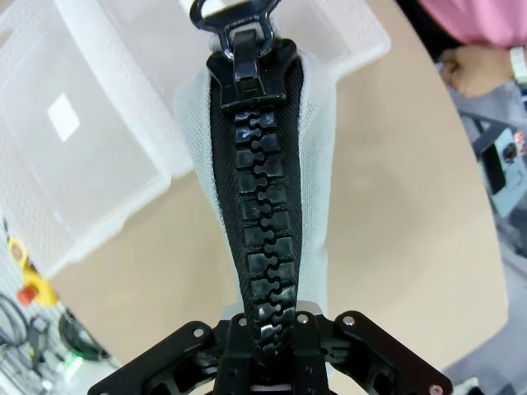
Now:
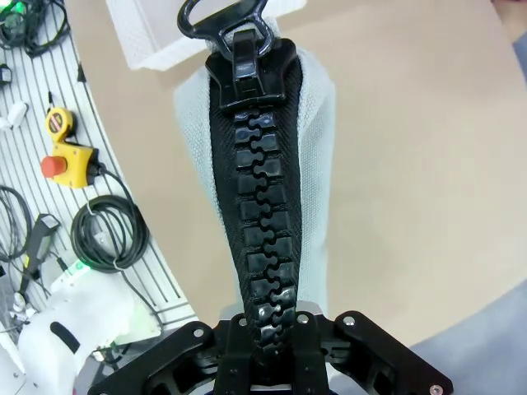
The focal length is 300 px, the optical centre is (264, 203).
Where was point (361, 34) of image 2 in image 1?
hidden
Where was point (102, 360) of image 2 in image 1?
out of view
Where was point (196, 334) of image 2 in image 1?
on the gripper
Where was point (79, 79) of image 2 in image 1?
hidden
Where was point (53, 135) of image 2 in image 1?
[18, 262]
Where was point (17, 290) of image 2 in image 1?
[31, 368]
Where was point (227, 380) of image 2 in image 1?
on the gripper
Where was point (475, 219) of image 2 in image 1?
[402, 326]
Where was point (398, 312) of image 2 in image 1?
out of view
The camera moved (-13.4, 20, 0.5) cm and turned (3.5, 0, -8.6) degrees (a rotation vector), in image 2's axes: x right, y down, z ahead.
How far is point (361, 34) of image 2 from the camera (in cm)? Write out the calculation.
In image 1: hidden, so can't triangulate
Depth: about 31.2 cm
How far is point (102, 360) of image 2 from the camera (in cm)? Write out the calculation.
In image 1: out of view, so can't triangulate
Depth: about 52.3 cm
